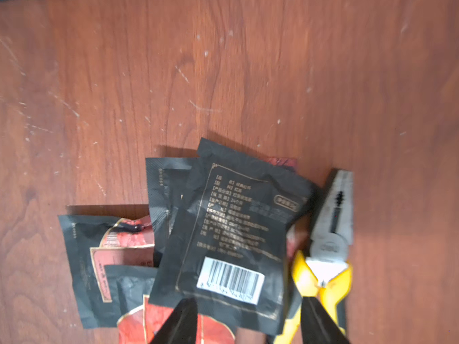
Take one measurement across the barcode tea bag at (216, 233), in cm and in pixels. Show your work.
Actual size ≈ 6.5 cm
Edges: (175, 220), (286, 255)
Size in pixels = √((286 − 175)² + (255 − 220)²) = 116 px
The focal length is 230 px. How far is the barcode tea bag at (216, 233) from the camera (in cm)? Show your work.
Depth = focal length × actual size ÷ size in pixels = 230 × 6.5 ÷ 116 = 12.9 cm
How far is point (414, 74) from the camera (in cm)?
12.7
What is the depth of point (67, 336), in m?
0.165
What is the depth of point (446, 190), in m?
0.137
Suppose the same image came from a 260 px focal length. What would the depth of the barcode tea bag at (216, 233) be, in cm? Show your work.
Depth = focal length × actual size ÷ size in pixels = 260 × 6.5 ÷ 116 = 14.6 cm
